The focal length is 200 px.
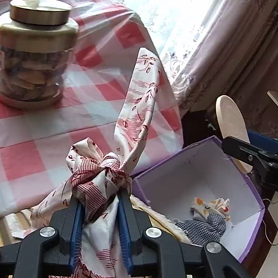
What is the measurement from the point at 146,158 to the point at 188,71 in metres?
1.01

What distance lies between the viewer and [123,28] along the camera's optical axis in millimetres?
417

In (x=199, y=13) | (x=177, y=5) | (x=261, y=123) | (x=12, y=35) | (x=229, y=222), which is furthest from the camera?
(x=261, y=123)

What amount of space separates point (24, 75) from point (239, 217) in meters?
0.59

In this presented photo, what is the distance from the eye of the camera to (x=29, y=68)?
252 millimetres

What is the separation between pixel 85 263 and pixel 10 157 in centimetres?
21.8

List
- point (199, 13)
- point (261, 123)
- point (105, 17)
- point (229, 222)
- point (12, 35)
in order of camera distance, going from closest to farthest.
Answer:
point (12, 35), point (105, 17), point (229, 222), point (199, 13), point (261, 123)

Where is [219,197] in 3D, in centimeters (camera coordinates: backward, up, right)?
(-48.1, -14.8, 21.4)

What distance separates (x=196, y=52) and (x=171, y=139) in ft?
3.07

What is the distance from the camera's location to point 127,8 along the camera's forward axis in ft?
1.41

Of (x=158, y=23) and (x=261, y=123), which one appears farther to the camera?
(x=261, y=123)

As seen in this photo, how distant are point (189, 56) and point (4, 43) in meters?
1.17

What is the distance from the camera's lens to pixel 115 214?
94 millimetres

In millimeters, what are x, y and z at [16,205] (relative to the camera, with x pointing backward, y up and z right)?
(-198, -81, -143)

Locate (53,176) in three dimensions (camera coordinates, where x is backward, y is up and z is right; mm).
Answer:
(-247, -51, -112)

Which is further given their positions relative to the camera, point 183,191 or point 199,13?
point 199,13

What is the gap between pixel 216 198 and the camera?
52.2 cm

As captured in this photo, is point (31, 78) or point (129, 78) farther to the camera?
point (129, 78)

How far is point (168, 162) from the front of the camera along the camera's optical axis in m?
0.38

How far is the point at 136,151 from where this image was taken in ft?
0.39

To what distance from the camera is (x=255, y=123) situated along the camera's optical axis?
5.609 ft

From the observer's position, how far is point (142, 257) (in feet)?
0.22

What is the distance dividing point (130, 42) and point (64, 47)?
207mm
